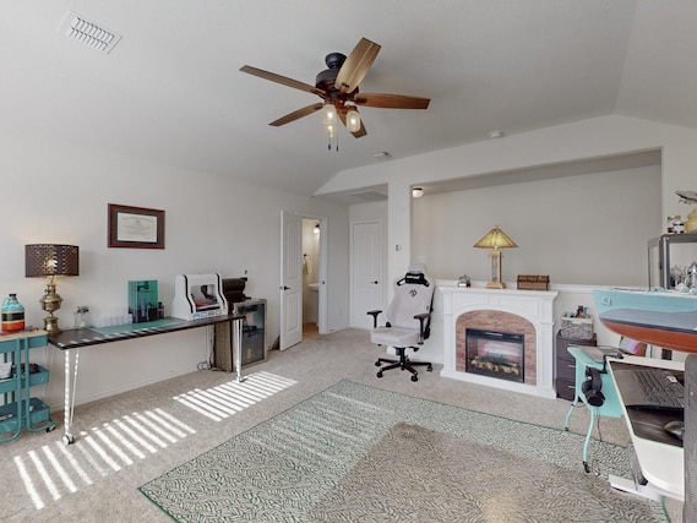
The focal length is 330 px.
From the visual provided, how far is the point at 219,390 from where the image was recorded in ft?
11.3

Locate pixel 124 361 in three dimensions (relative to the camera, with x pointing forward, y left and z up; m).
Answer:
(3.44, 2.26, -1.02)

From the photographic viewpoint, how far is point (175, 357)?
152 inches

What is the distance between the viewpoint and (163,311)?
3637mm

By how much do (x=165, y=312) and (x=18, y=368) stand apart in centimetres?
127

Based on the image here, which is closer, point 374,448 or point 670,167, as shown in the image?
point 374,448

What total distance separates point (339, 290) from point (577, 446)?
4.40 meters

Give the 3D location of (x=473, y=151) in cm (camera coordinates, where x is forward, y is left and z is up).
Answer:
(381, -149, 131)

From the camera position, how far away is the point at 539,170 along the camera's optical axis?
387 centimetres

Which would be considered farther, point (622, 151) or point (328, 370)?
point (328, 370)

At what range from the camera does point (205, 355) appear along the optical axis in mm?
4150

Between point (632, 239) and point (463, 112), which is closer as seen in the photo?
point (463, 112)

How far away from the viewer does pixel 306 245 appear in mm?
7099

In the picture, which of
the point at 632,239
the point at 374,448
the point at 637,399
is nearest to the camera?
the point at 637,399

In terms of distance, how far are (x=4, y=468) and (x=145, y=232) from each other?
2151mm

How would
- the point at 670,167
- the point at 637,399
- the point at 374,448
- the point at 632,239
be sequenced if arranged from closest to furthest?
the point at 637,399, the point at 374,448, the point at 670,167, the point at 632,239

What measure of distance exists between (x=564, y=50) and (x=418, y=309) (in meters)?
2.83

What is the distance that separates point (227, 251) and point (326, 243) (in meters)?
1.92

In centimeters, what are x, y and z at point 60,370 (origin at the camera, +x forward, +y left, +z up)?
(308, 257, -98)

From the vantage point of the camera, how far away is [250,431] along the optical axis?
2613 mm

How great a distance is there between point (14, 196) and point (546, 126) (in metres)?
4.90

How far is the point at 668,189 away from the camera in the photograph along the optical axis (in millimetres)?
2764

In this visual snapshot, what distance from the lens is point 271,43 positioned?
2.15 meters
